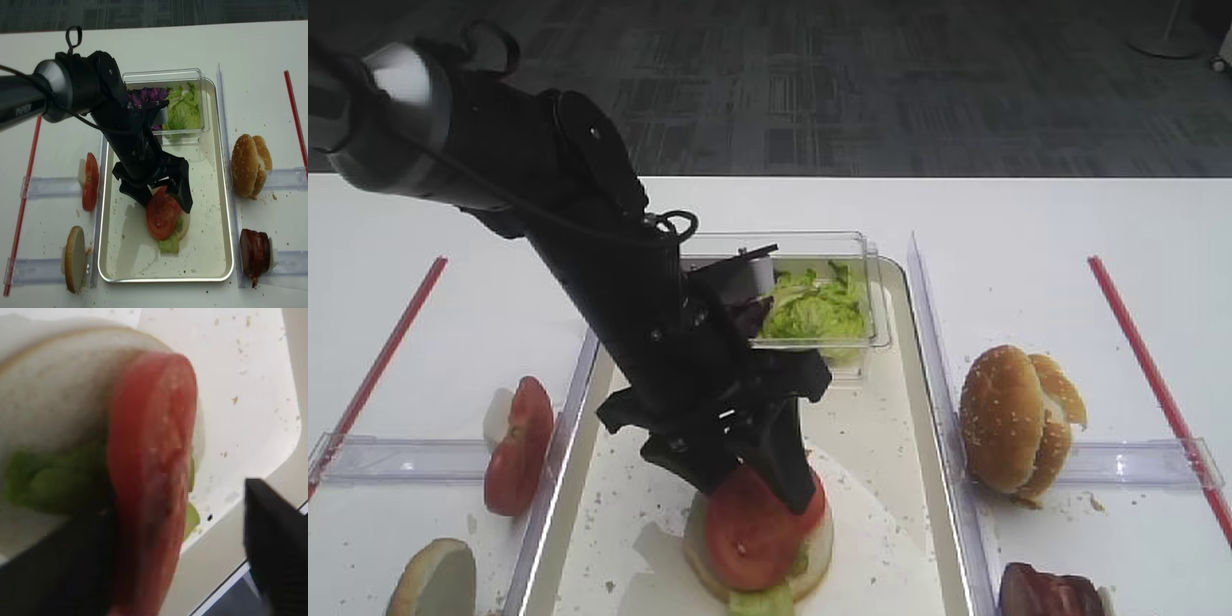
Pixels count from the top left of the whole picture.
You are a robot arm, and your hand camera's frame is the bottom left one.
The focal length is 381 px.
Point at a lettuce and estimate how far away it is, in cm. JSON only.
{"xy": [52, 482], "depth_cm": 11.8}
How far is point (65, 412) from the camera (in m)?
0.124
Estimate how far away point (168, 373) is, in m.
0.114
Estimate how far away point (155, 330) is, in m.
0.149
